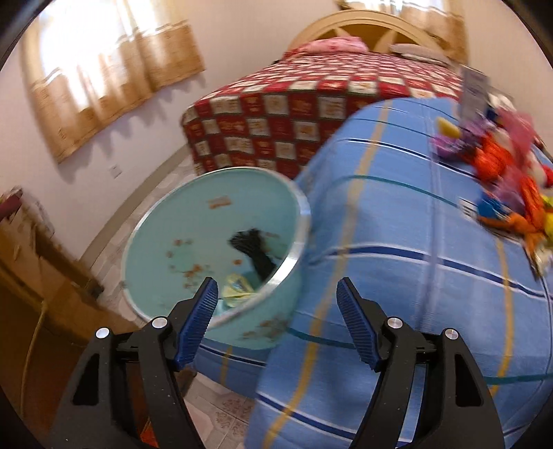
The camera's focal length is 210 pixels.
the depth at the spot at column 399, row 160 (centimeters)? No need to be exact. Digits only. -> 20
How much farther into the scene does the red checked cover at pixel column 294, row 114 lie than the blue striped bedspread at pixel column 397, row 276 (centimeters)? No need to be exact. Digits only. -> 53
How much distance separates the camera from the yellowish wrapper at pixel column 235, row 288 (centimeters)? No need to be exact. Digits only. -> 38
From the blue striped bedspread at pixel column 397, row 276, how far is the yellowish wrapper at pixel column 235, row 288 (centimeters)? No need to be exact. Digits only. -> 31
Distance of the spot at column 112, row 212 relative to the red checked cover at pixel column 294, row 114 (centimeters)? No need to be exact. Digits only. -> 145
